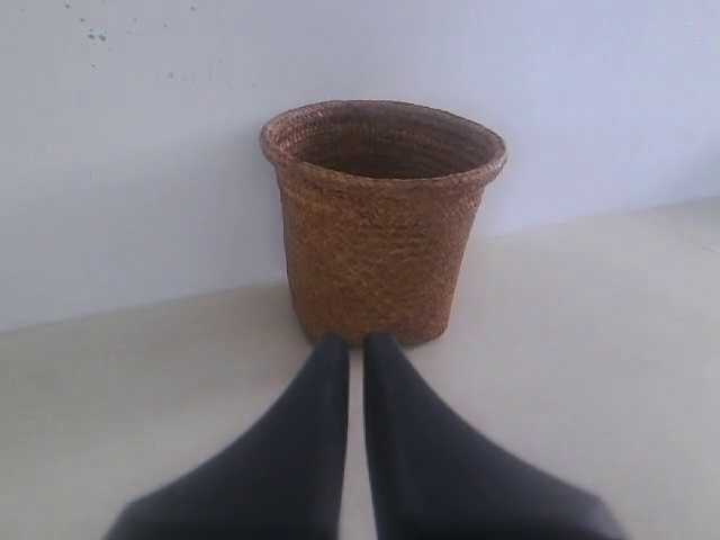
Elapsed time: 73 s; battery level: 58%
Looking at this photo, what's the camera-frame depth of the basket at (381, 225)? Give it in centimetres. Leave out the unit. 51.7
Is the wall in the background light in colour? Yes, it is.
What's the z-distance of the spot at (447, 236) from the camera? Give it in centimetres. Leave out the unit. 54.8
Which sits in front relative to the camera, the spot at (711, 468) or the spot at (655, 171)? spot at (711, 468)
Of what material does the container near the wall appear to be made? Woven plant fibre
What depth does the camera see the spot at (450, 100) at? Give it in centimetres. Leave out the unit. 72.6
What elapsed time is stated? The stated elapsed time is 73 s.
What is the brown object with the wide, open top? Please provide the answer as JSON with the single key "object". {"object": "basket"}
